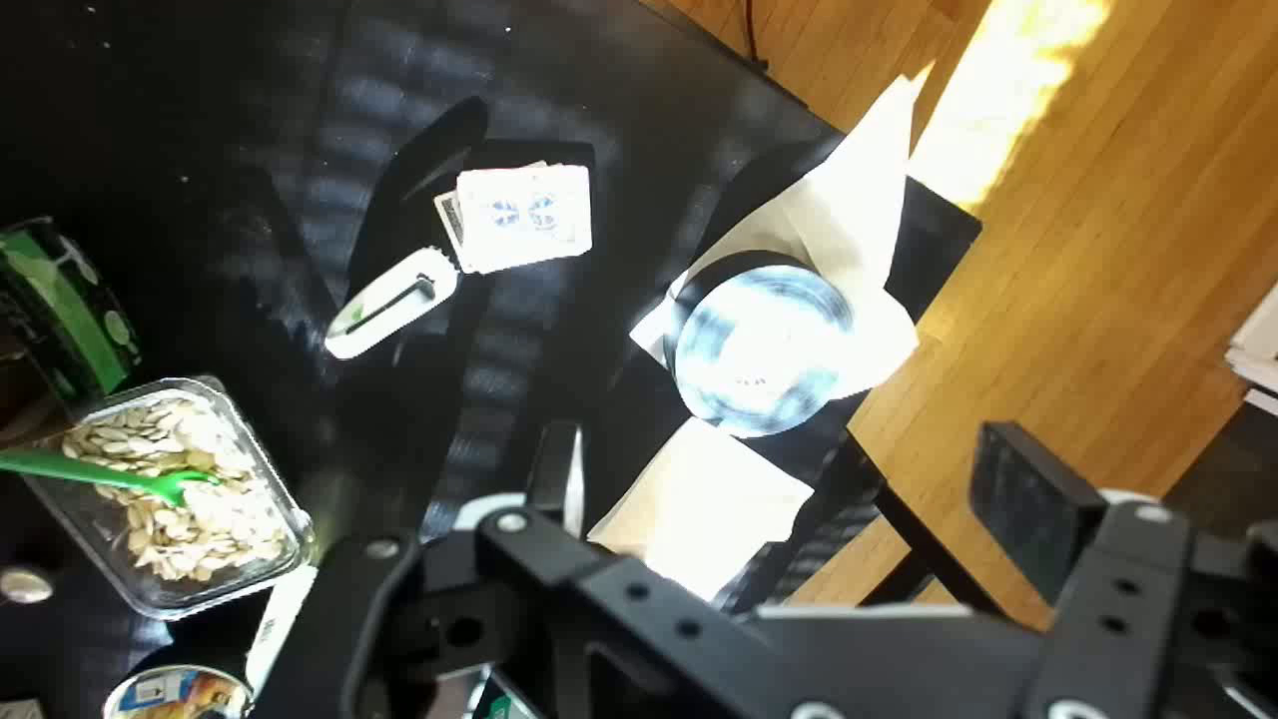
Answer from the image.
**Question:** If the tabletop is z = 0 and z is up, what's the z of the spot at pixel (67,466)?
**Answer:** Around 7.0 centimetres.

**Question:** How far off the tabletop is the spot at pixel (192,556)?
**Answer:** Around 5.5 centimetres.

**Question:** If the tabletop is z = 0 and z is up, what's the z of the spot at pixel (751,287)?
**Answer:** Around 4.2 centimetres.

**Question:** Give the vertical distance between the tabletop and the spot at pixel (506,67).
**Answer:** Around 0.0 centimetres.

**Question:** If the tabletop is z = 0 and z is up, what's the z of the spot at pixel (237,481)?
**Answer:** Around 4.6 centimetres.

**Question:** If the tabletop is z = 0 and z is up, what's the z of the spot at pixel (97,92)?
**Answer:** Around 0.0 centimetres.

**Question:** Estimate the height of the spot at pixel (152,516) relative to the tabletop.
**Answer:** Around 4.6 centimetres.

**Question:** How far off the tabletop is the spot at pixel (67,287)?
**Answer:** Around 4.7 centimetres.

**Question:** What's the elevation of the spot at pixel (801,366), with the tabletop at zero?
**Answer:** Around 4.3 centimetres.

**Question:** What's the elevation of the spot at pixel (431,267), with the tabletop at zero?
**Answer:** Around 2.3 centimetres.

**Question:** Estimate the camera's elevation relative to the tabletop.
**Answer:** Around 56.8 centimetres.

